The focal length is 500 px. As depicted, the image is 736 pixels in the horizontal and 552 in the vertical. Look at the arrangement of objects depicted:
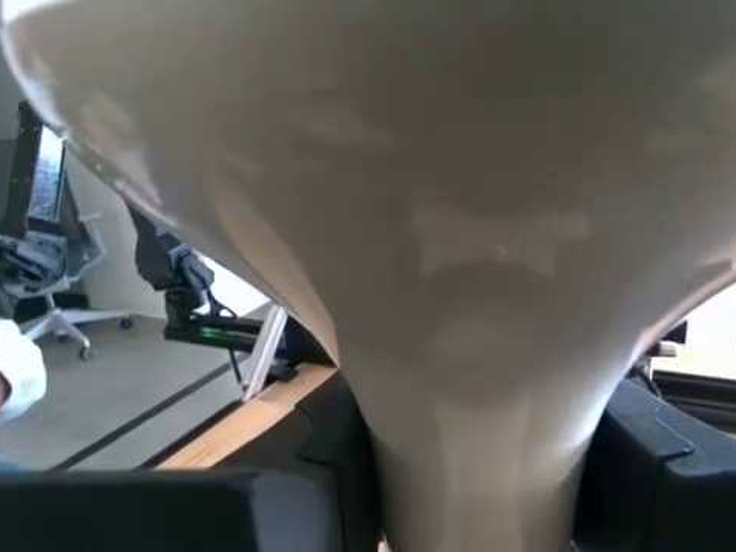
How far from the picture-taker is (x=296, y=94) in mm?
46

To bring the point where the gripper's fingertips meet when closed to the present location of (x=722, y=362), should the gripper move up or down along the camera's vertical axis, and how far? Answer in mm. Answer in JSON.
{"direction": "down", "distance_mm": 82}

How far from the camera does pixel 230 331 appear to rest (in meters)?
0.79

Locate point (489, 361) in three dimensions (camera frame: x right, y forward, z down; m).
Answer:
(0.014, 0.057, 0.010)

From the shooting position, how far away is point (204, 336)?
0.80m

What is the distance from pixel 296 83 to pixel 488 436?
0.154 ft

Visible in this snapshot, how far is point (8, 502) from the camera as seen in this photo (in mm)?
37

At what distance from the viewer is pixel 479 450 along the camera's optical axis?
0.06 metres

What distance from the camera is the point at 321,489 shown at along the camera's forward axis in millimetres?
60

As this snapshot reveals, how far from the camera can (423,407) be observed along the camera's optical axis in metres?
0.06

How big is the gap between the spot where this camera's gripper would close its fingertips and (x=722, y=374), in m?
0.55

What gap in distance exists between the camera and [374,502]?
7.9cm

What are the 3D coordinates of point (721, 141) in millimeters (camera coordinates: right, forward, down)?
(32, 41, -12)

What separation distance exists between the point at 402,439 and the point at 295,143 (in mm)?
42

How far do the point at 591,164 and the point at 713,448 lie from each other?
45 millimetres

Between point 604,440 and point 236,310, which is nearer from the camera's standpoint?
point 604,440

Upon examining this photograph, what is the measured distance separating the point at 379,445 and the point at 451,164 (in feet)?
0.15

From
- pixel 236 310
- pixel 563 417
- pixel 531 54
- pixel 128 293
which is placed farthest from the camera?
pixel 128 293

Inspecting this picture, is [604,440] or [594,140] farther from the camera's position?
[604,440]

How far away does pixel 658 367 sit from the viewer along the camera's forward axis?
0.53 m

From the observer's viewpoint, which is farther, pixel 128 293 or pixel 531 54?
pixel 128 293

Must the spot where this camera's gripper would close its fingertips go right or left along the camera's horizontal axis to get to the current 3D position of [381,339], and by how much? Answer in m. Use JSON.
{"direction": "left", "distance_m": 0.021}

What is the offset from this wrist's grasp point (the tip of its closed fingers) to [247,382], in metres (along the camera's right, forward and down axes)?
(-0.168, 0.523, 0.113)

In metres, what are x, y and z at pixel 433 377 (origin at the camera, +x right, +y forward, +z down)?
(0.008, 0.060, 0.012)

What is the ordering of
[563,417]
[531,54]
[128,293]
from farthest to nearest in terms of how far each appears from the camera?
[128,293] > [563,417] > [531,54]

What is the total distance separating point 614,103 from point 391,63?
19 mm
